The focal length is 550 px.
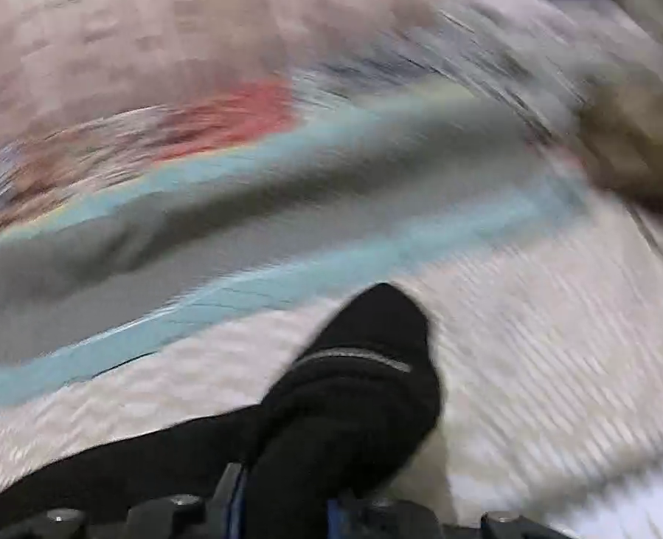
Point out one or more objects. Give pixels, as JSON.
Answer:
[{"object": "pants", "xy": [352, 405]}]

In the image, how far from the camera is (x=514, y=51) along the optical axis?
817 millimetres

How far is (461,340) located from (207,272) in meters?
0.301

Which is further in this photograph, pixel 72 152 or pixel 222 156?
pixel 72 152

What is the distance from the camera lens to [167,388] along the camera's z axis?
1.188 ft

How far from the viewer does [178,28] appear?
123.9 centimetres

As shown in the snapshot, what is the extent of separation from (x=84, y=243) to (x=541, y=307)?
0.502 metres

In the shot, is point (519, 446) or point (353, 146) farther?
point (353, 146)

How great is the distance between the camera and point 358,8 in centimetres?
130.1

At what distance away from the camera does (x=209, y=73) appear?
1.298 metres

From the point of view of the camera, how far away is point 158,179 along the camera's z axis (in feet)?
2.095

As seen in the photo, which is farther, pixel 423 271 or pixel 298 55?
pixel 298 55

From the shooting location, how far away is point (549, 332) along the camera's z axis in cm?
29.2

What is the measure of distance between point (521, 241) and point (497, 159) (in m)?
0.209

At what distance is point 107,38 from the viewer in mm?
1205

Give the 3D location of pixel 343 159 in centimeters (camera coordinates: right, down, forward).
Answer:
(1.4, -12.1, 59.2)

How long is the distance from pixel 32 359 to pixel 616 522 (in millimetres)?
536

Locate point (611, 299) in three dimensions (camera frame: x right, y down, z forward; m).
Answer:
(0.169, 0.013, 0.300)
